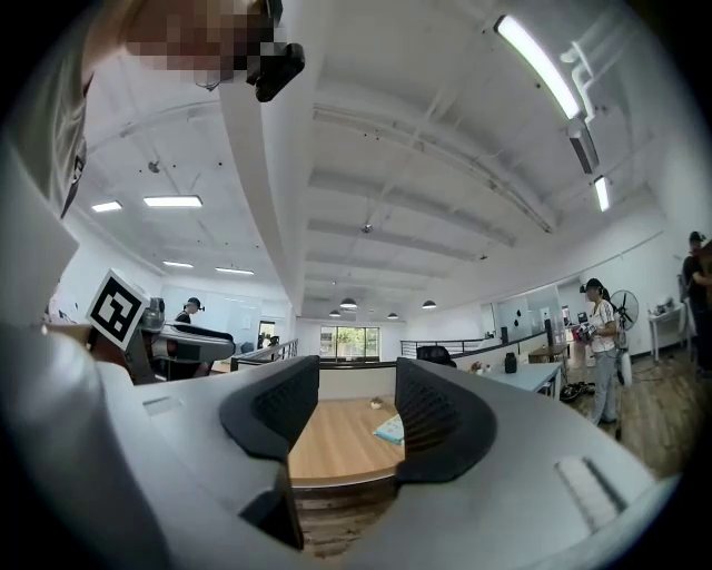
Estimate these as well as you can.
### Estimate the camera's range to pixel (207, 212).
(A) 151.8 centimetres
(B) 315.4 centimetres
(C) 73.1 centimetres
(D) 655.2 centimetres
B

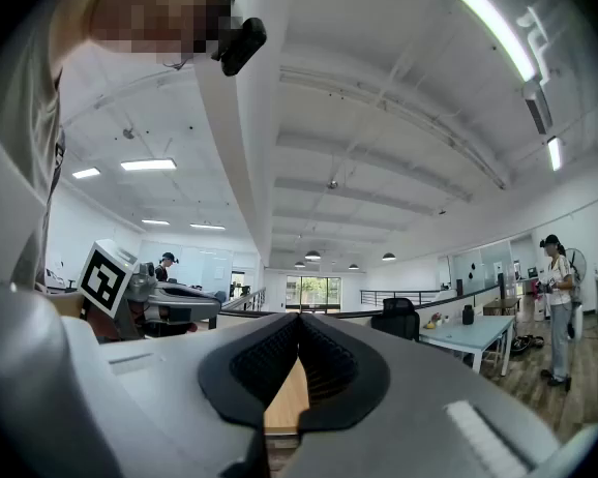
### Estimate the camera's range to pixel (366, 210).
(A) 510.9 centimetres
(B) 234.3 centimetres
A

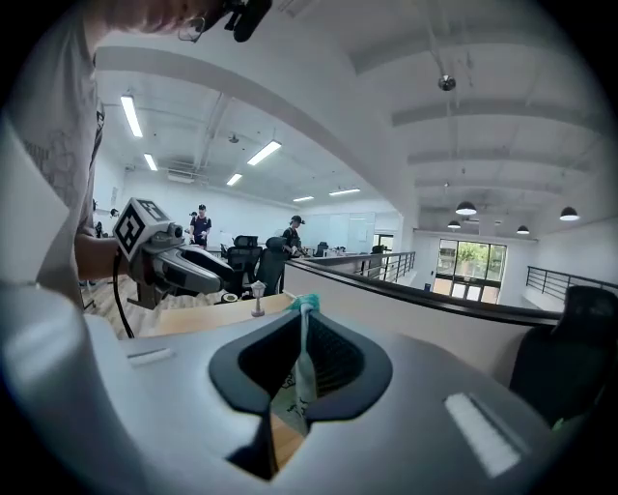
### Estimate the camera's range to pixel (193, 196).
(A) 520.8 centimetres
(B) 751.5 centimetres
A

